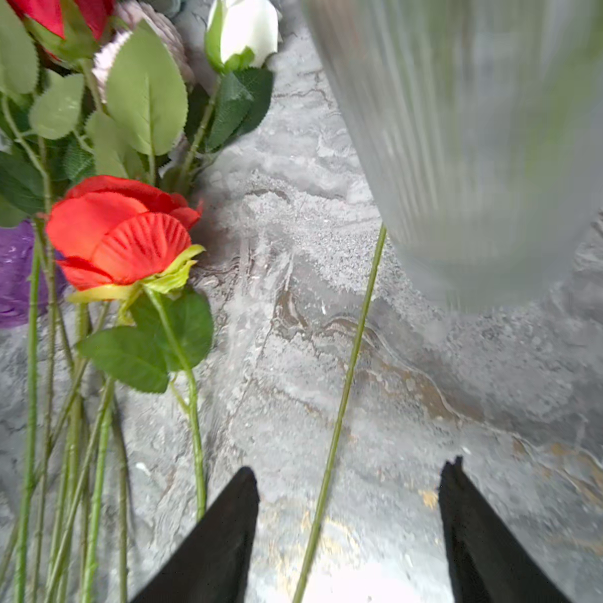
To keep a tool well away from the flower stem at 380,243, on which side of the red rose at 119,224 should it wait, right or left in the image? left
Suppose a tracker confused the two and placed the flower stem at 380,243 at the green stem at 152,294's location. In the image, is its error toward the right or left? left
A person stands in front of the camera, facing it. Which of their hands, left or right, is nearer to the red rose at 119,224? right
